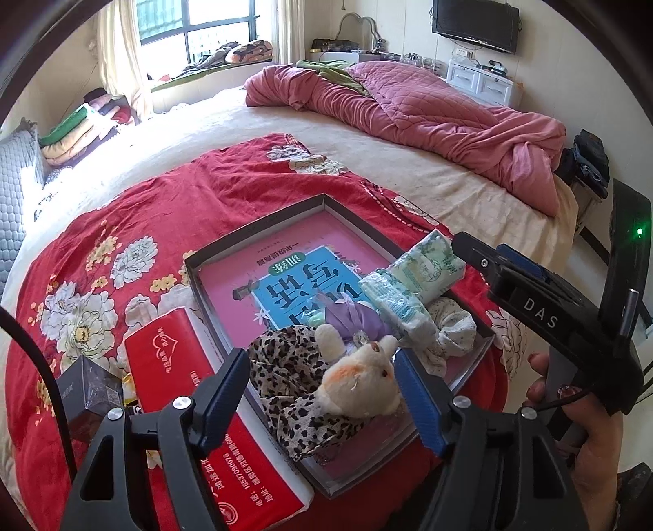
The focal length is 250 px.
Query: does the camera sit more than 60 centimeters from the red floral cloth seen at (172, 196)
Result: no
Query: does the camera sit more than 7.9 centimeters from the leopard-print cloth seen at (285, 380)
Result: yes
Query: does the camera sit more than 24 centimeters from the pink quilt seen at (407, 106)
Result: yes
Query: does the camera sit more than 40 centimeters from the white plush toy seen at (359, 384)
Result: no
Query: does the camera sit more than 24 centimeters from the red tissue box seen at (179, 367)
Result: no
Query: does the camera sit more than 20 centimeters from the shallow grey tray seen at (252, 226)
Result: yes
